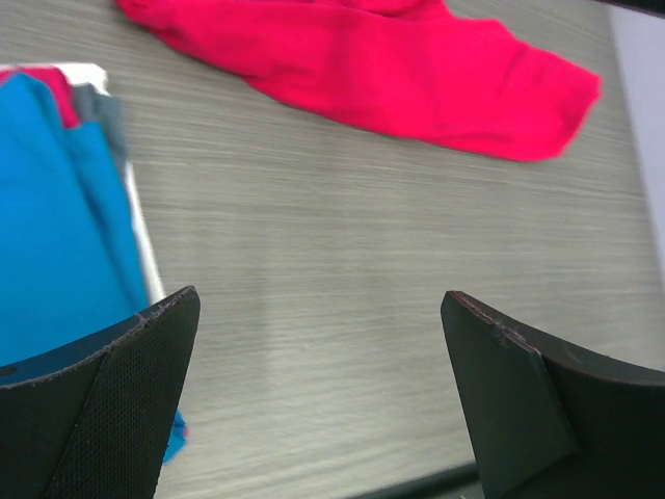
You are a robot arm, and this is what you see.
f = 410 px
### what is distance of the spot at <419, 289> to the camera
0.387 m

### Find the depth of the spot at <221, 88>.
0.333 m

### The spot at <139, 447> vs the spot at <215, 378>: is the first one nearer the camera?
yes

### Depth estimate for the spot at <132, 364>, please.
0.099 m

### Which lies at the greater depth: the spot at <331, 386> or the spot at <139, 388>?
the spot at <331, 386>

